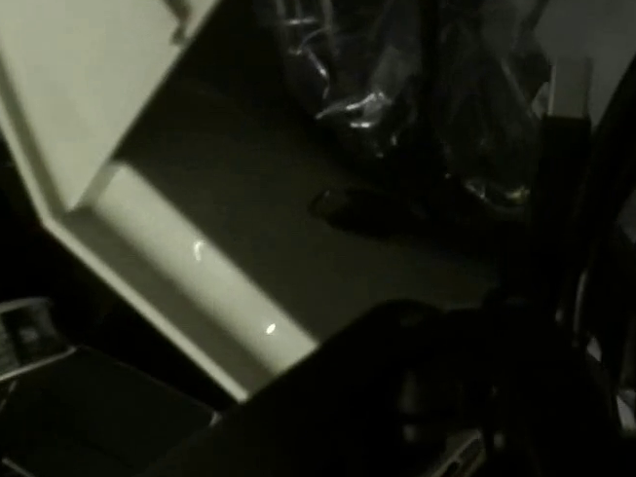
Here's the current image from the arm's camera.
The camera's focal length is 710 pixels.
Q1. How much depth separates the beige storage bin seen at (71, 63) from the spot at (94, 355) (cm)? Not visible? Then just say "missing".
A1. 10.3cm

